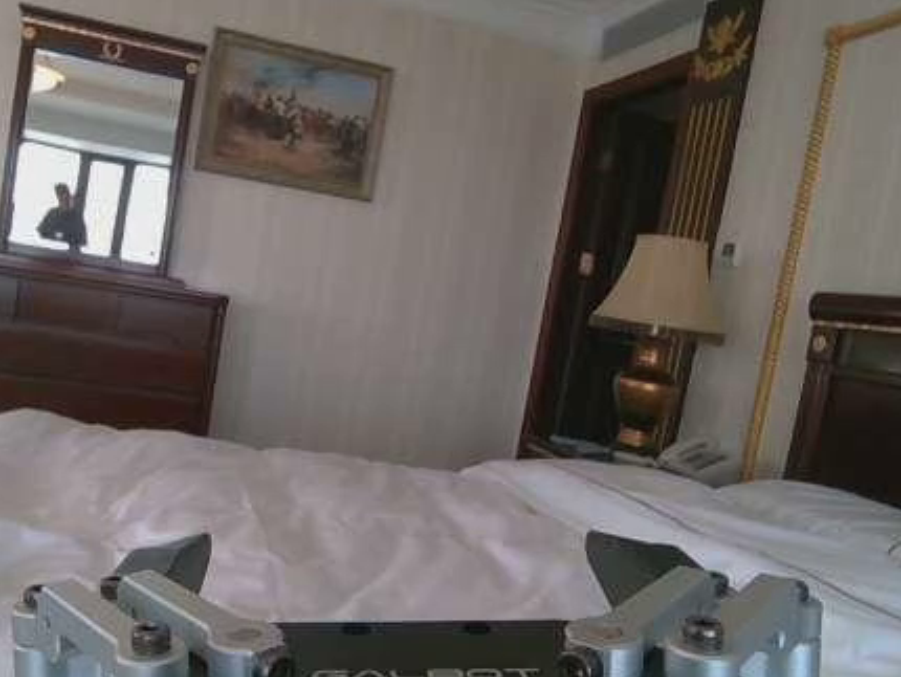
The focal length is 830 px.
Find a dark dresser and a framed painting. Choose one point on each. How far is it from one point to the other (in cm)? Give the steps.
Dark dresser: pixel (55, 340), depth ≈ 302.4 cm
Framed painting: pixel (294, 112), depth ≈ 359.5 cm
Offset across the image ≈ 130.8 cm
Depth offset = 359.5 − 302.4 = 57.1 cm
Distance = √(offset across the image² + depth offset²) = √(130.8² + 57.1²) = 142.7 cm
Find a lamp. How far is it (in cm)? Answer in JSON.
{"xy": [656, 336], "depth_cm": 273.5}
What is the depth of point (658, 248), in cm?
264.9
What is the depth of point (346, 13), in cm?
360.4
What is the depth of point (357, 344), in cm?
380.4
